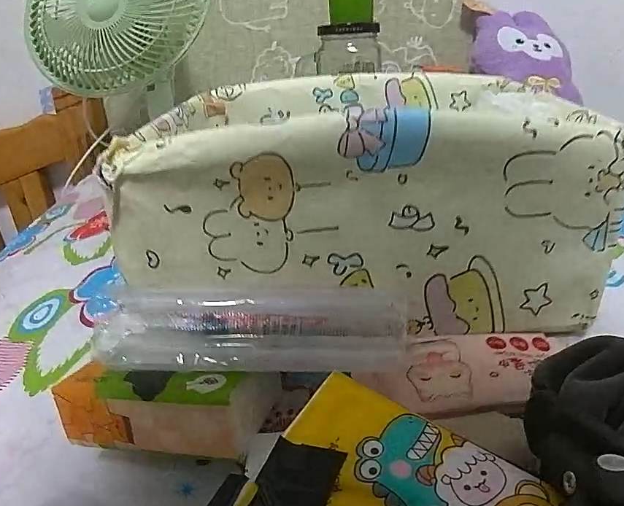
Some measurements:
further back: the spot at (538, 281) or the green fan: the green fan
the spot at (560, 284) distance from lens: 161 mm
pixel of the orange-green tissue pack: (165, 415)
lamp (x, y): not visible
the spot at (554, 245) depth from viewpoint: 154 mm
